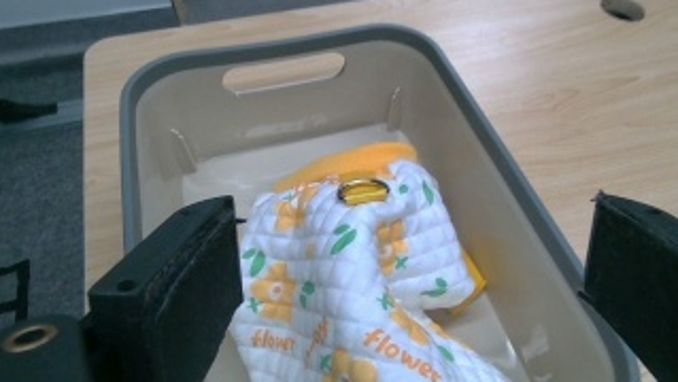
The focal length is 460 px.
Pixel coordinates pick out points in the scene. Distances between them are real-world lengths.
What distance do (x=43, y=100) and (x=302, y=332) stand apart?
1.316 meters

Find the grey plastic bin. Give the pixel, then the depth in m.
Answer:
(511, 164), 0.240 m

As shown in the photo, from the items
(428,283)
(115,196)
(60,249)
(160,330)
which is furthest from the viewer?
(60,249)

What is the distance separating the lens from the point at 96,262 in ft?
0.994

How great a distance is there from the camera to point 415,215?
239 millimetres

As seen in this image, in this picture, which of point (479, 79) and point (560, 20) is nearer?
point (479, 79)

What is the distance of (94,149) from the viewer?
1.182ft

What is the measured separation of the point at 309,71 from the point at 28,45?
129.6 cm

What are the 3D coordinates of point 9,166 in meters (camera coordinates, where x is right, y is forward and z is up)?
(-0.773, 1.126, 0.057)

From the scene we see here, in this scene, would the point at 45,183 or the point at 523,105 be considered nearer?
the point at 523,105

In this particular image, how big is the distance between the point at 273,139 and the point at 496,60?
23.0 centimetres

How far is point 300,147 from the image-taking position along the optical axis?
36.0 cm

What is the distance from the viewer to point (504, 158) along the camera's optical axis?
0.244 m

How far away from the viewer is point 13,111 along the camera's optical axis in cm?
117.0

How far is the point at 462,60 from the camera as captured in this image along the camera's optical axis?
431 mm

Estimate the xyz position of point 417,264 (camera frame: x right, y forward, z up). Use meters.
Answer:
(0.040, 0.232, -0.037)

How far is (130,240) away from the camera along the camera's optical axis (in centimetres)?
21.0

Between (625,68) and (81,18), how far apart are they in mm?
1418
